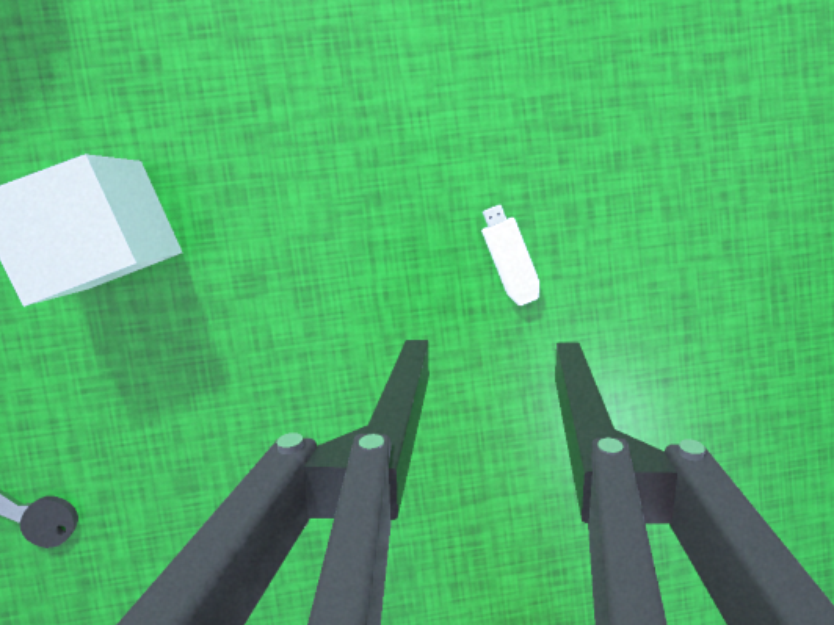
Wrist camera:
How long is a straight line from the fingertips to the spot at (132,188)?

15.2 cm

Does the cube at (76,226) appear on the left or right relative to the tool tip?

left

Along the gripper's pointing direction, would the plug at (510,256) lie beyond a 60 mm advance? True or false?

true

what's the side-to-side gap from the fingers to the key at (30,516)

left: 18.3 cm

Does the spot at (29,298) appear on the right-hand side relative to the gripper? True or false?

false

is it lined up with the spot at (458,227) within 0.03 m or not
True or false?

true

